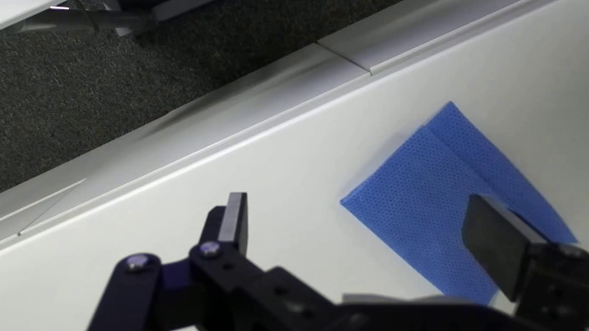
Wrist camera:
Of the point at [140, 76] and the point at [473, 157], the one in front from the camera's view is the point at [473, 157].
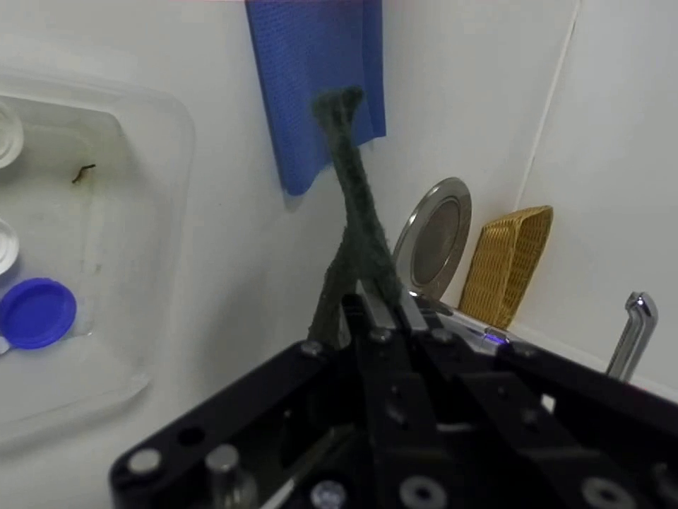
Of the point at [111, 373] and the point at [314, 300], the one in front from the camera's view is the point at [111, 373].
